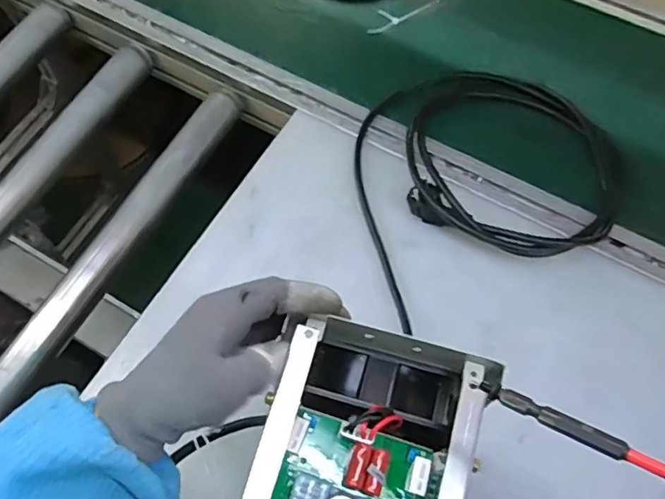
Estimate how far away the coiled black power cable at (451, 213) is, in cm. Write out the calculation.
Endpoints: (371, 242), (604, 130)
True size ~ 28.6 cm
Size in pixels = sqrt((604 - 371)**2 + (242 - 130)**2) = 259 px
Focal length ~ 560 px
Depth = focal length * true size / size in pixels = 560 * 28.6 / 259 = 61.8 cm
